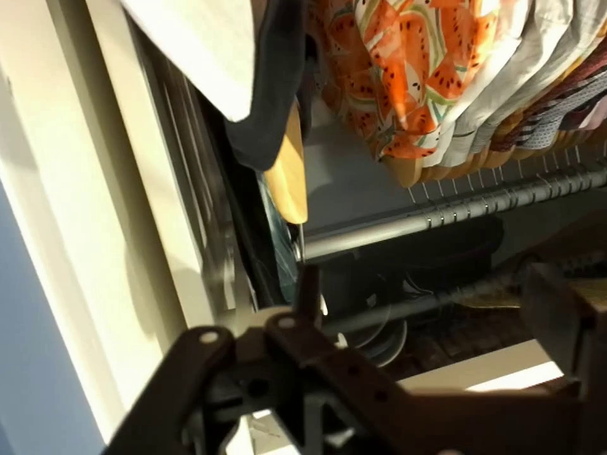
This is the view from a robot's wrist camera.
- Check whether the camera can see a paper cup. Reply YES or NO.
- NO
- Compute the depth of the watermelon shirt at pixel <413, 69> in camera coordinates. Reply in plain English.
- Its depth is about 0.508 metres.
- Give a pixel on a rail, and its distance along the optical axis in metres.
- <365, 235>, 0.634 metres
